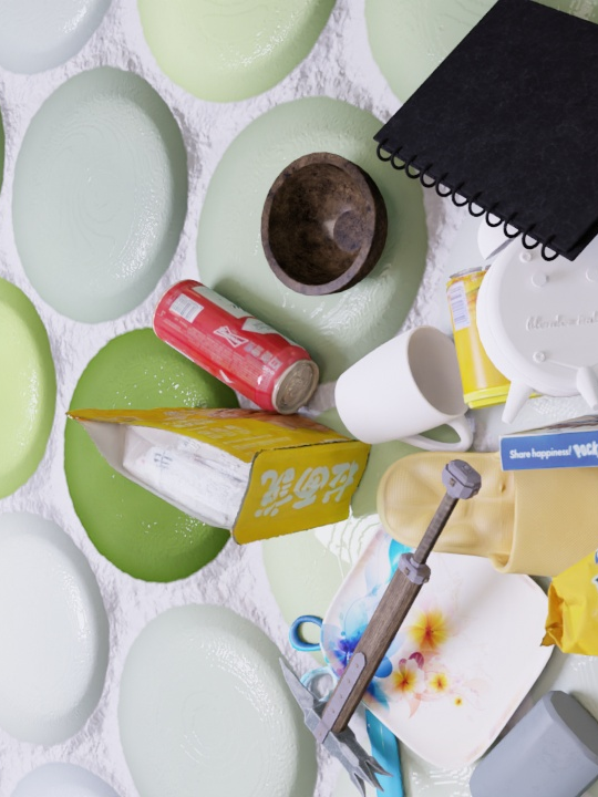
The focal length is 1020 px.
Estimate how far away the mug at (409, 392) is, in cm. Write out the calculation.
Endpoints: (336, 413), (458, 365)
Real size ≈ 10.9 cm
Size in pixels = √((458 - 336)² + (413 - 365)²) = 131 px
Distance = focal length × real size / size in pixels = 1020 × 10.9 / 131 = 84.9 cm
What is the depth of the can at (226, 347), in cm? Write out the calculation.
Endpoints: (161, 297), (311, 399)
Real size ≈ 16.9 cm
Size in pixels = √((311 - 161)² + (399 - 297)²) = 181 px
Distance = focal length × real size / size in pixels = 1020 × 16.9 / 181 = 95.2 cm
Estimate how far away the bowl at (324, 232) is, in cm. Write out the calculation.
Endpoints: (324, 152), (324, 295)
Real size ≈ 12.5 cm
Size in pixels = 295 - 152 = 143 px
Distance = focal length × real size / size in pixels = 1020 × 12.5 / 143 = 89.2 cm
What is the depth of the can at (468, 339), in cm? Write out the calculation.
Endpoints: (465, 270), (489, 407)
Real size ≈ 11.0 cm
Size in pixels = √((489 - 465)² + (407 - 270)²) = 139 px
Distance = focal length × real size / size in pixels = 1020 × 11.0 / 139 = 80.7 cm
